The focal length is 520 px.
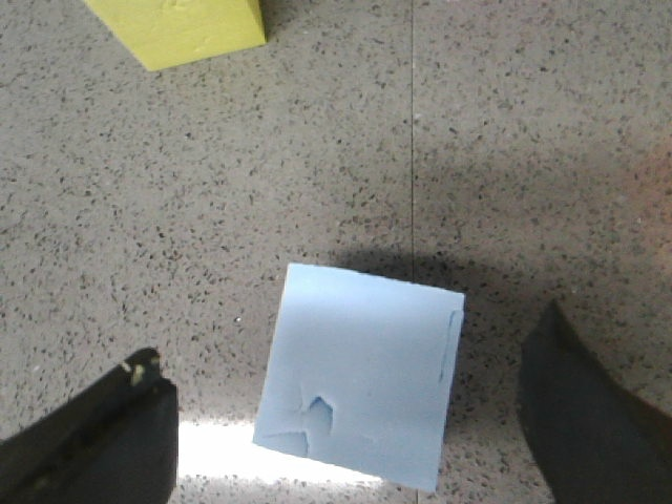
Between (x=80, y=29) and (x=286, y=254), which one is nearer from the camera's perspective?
(x=286, y=254)

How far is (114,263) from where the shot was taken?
0.804ft

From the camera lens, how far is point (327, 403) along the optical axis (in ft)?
0.542

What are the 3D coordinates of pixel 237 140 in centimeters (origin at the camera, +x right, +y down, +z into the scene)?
(-4.6, -4.8, 25.0)

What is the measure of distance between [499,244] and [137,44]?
0.186 metres

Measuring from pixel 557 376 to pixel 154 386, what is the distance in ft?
0.257

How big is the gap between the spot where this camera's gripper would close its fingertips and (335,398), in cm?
5.2

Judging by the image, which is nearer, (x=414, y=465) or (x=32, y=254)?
(x=414, y=465)

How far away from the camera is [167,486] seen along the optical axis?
0.390ft

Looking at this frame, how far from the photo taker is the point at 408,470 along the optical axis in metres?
0.158

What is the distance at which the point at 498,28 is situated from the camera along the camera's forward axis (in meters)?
0.245

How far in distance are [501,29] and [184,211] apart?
0.565ft

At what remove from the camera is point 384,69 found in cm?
24.8

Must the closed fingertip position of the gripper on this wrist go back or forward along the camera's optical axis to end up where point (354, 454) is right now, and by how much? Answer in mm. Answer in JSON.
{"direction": "forward", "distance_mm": 45}

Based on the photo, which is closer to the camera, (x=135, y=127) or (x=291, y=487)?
(x=291, y=487)

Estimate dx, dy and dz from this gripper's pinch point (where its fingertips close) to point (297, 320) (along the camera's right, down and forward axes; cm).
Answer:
(-1.5, -0.5, 5.5)

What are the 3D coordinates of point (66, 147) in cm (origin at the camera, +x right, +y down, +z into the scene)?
(-13.3, -4.6, 26.0)

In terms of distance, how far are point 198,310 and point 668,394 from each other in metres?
0.199

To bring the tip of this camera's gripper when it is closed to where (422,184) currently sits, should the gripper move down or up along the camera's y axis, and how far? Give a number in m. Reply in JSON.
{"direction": "up", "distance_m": 0.057}

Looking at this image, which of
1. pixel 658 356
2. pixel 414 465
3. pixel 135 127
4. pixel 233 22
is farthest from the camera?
pixel 135 127

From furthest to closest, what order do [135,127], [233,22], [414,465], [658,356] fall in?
[135,127], [233,22], [658,356], [414,465]

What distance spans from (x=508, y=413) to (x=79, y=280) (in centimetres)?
20.1

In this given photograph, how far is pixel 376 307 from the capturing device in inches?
6.66

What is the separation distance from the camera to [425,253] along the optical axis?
22.9cm

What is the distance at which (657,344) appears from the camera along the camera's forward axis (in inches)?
8.30

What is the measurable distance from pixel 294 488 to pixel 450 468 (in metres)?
0.065

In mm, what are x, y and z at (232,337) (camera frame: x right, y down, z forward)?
(-45, 44, 232)
